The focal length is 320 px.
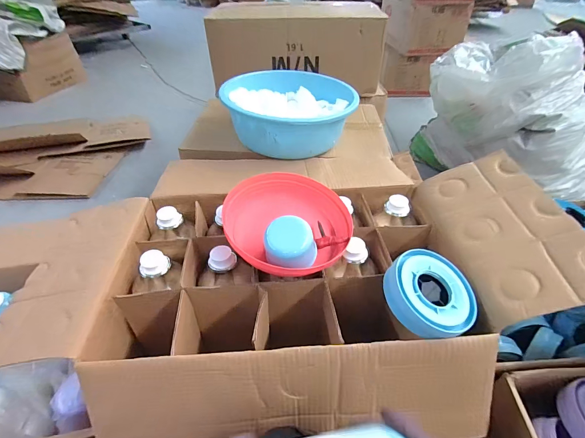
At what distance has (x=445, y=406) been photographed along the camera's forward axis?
484 mm

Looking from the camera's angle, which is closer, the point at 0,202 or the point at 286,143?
the point at 286,143

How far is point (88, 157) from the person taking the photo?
1.707 m

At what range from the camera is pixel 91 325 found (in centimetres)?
47.9

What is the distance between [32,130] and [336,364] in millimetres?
2291

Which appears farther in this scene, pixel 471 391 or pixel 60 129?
pixel 60 129

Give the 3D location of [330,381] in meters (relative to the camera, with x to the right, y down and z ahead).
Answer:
(0.054, 0.231, 0.457)

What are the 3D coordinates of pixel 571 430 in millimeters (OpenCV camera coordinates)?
(454, 346, 526)

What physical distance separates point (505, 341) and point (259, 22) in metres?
1.090

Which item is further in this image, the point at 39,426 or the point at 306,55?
the point at 306,55

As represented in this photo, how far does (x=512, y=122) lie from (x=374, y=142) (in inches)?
24.96

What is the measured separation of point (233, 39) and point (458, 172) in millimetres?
789

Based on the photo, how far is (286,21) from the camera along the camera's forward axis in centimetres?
100.1

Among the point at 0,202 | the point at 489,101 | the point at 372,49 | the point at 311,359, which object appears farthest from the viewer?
the point at 0,202

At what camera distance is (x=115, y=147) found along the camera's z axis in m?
1.809

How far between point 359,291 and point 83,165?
1.669 metres

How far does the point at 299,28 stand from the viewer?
3.320ft

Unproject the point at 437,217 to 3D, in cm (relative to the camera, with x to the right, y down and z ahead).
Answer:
(28.3, -0.4, 63.0)

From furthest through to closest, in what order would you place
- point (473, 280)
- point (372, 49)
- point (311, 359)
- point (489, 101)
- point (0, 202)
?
1. point (0, 202)
2. point (489, 101)
3. point (372, 49)
4. point (473, 280)
5. point (311, 359)

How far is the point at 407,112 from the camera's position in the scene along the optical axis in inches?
92.64

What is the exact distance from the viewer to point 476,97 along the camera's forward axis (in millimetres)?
1266

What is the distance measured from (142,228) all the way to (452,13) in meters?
2.336

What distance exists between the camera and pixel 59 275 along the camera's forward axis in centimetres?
56.7
